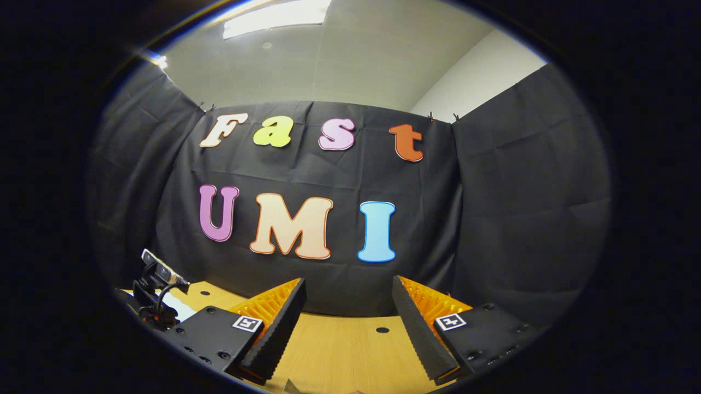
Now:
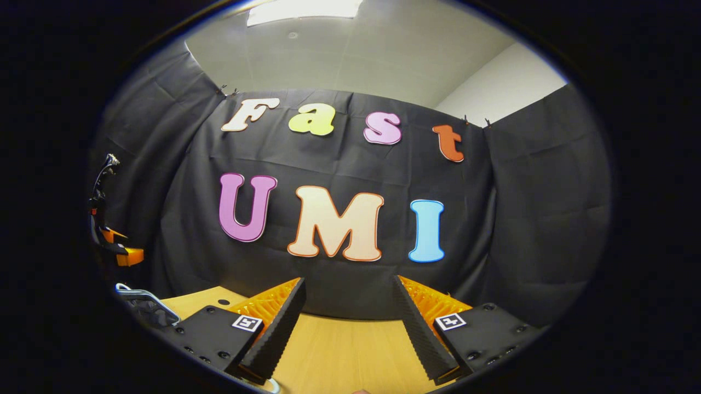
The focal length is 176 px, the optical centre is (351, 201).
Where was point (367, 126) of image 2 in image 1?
[322, 133]
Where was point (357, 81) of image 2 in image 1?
[332, 87]
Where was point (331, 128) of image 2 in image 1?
[288, 139]
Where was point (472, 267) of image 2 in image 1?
[435, 267]
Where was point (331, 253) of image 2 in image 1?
[284, 251]
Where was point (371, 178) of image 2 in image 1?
[323, 183]
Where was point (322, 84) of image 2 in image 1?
[298, 93]
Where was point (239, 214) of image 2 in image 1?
[214, 219]
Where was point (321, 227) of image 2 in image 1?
[276, 229]
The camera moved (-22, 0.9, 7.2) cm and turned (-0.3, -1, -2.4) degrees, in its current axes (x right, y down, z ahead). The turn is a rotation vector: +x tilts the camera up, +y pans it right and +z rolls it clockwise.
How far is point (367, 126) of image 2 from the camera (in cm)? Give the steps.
Match in image 1: (322, 133)
Lens distortion: too large to triangulate
Estimated depth ≈ 86.9 cm
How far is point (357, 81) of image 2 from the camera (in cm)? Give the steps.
Match in image 1: (332, 87)
Lens distortion: too large to triangulate
Estimated depth ≈ 188.5 cm
